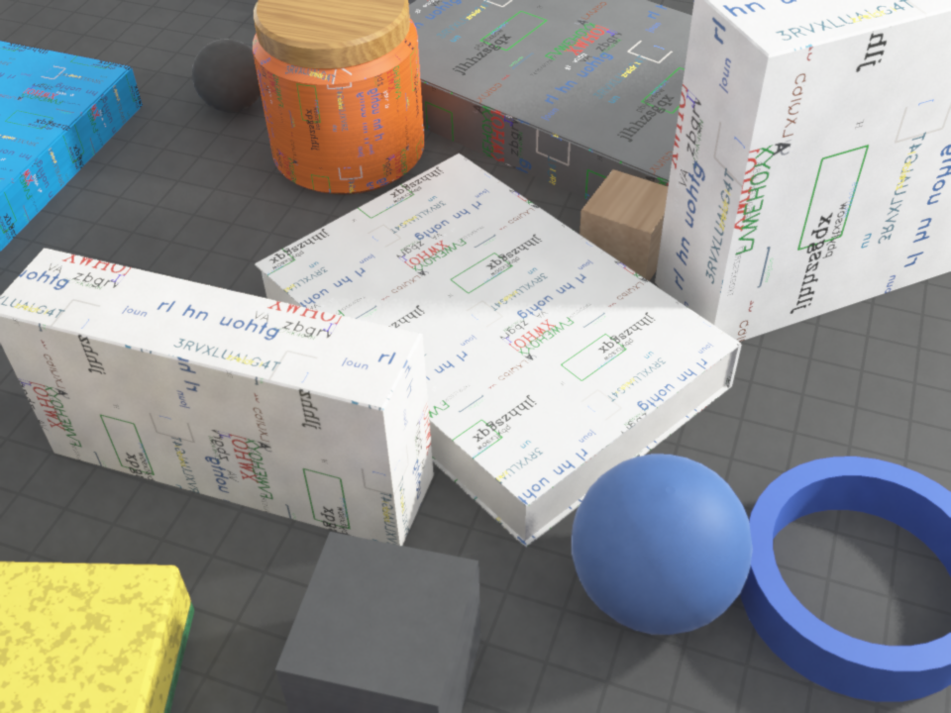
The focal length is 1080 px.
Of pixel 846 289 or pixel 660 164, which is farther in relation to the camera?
pixel 660 164

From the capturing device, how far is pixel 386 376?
391 millimetres

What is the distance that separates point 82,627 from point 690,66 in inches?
12.84

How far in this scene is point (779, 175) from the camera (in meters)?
0.45

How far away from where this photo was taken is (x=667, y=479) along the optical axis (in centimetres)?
38.6

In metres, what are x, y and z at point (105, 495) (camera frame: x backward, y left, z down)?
(-0.467, 0.160, 0.060)

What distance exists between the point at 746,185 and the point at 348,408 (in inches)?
7.48

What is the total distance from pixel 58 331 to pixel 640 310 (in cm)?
24.9

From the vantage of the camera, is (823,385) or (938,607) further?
(823,385)

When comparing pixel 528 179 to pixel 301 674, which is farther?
pixel 528 179

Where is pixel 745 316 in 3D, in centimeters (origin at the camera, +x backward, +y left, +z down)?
(-50.9, -12.7, -1.9)

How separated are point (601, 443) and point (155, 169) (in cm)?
33.1

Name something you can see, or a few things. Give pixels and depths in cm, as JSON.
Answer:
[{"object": "ball", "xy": [662, 544], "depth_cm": 37.4}, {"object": "cube", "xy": [627, 221], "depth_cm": 52.8}]

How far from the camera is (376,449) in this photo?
39.9 cm

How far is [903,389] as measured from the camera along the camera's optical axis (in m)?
0.50

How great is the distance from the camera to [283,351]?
1.314ft

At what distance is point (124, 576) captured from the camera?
403 millimetres

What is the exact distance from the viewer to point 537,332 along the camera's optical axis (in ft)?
1.60
